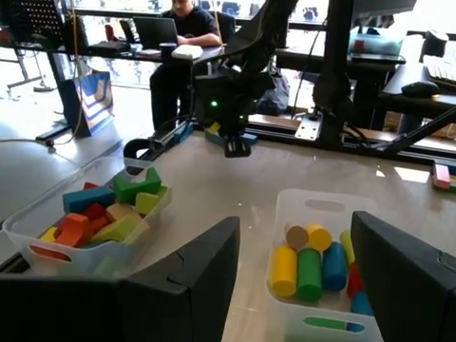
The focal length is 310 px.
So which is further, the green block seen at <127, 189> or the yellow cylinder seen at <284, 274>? the green block
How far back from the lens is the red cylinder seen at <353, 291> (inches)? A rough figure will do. 14 in
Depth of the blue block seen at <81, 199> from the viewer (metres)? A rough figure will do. 0.42 m
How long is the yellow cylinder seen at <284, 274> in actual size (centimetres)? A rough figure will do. 6 cm
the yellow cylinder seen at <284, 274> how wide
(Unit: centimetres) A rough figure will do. 3 cm
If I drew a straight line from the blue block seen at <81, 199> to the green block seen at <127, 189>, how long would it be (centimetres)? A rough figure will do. 6 cm
